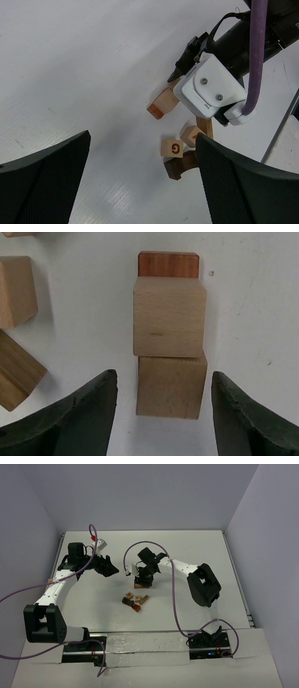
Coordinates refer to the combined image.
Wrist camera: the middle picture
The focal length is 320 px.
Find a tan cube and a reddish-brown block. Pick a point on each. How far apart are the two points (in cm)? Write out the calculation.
Tan cube: pixel (168, 316), depth ≈ 13.1 cm
Reddish-brown block: pixel (168, 264), depth ≈ 15.4 cm
Difference in the image plane ≈ 2.6 cm
Depth difference = 15.4 - 13.1 = 2.3 cm
Total distance = √(difference in the image plane² + depth difference²) = √(2.6² + 2.3²) = 3.5 cm
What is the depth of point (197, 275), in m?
0.156
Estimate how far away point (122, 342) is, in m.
0.181
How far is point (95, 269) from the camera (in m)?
0.166
